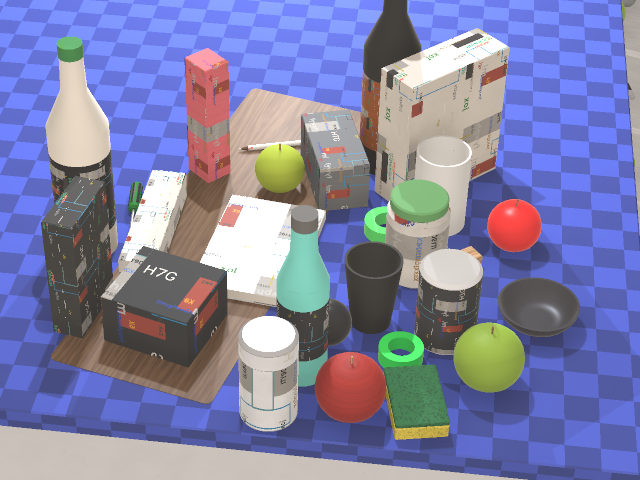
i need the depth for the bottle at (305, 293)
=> approximately 1.66 m
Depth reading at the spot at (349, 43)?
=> approximately 2.34 m
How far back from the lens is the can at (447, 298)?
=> approximately 1.74 m
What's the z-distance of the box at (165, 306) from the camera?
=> approximately 1.75 m
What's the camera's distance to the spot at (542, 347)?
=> approximately 1.81 m
